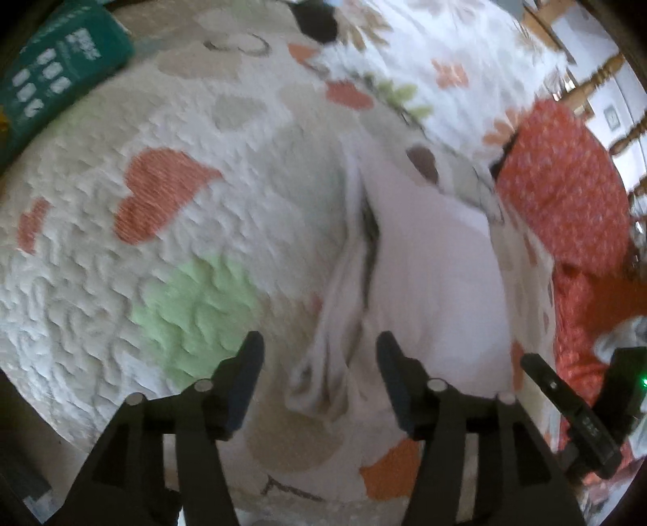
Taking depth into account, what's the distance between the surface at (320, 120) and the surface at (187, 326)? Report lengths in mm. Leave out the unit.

270

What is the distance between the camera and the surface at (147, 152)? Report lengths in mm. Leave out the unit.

157

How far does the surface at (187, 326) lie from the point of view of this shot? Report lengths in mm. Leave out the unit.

139

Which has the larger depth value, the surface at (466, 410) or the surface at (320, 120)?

surface at (320, 120)

